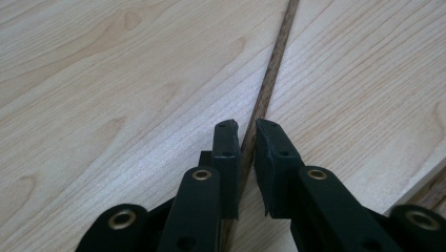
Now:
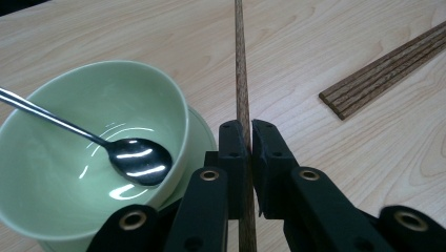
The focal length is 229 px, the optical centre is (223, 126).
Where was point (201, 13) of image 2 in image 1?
[43, 42]
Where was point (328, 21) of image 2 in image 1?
[317, 50]
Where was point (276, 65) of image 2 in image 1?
hidden
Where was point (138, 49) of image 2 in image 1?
out of view
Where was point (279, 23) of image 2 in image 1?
[207, 63]
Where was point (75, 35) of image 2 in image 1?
out of view
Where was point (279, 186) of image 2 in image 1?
on the gripper
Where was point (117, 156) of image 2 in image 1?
out of view
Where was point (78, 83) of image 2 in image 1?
out of view
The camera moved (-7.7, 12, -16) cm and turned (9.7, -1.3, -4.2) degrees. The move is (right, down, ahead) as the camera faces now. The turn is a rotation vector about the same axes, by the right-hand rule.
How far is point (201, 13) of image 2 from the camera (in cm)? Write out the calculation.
Match in image 1: (43, 42)
Lens distortion: small
Without the rotation = (43, 42) rotated by (-9.7, 1.3, 4.2) degrees = (65, 73)
Disparity in x = 65 − 201 = -136 px
Pixels from centre = 65 − 223 = -158 px
Depth = (focal length × move right − pixels from centre × move ahead) ÷ disparity = (229 × (-7.7) − (-158) × (-16)) ÷ (-136) = (-1763.3 − 2528) ÷ (-136) = -4291.3 ÷ (-136) = 31.6 cm
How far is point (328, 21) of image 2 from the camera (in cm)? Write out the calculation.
Match in image 1: (317, 50)
Lens distortion: small
Without the rotation = (317, 50) rotated by (-9.7, 1.3, 4.2) degrees = (323, 98)
Disparity in y = 98 − 21 = 77 px
Pixels from centre = 98 − 126 = -28 px
Depth = (focal length × move down − pixels from centre × move ahead) ÷ disparity = (229 × 12 − (-28) × (-16)) ÷ 77 = (2748 − 448) ÷ 77 = 2300 ÷ 77 = 29.9 cm
